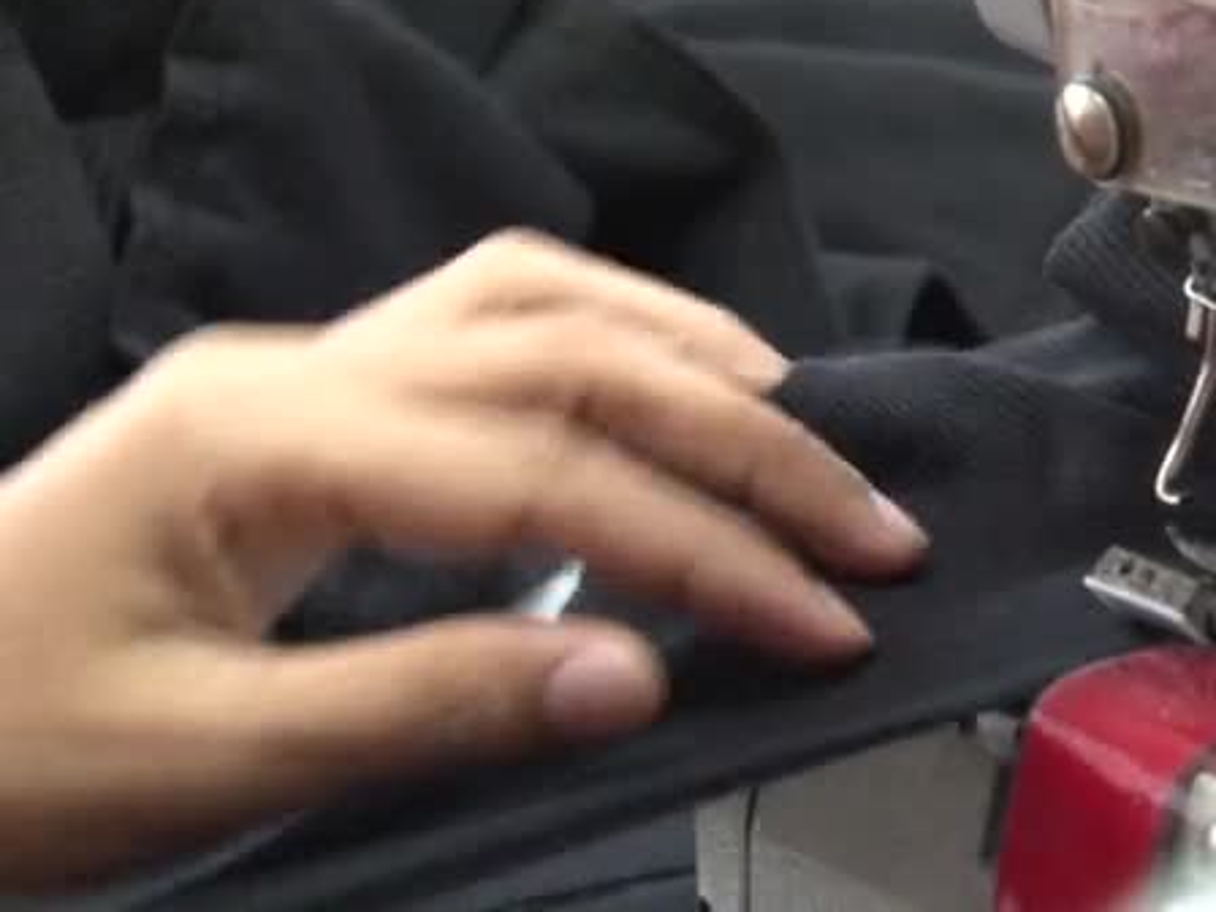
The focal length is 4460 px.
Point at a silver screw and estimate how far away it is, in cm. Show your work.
Position in the image: (1089, 131)
Edge pixels: (1076, 82), (1106, 177)
Size in the image = √((1106 − 1076)² + (177 − 82)²) = 100 px
True size ≈ 1.4 cm
Depth = focal length × true size ÷ size in the image = 4460 × 1.4 ÷ 100 = 62.4 cm
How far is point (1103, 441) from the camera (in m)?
0.698
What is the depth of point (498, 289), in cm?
68.8
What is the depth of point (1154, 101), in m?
0.643
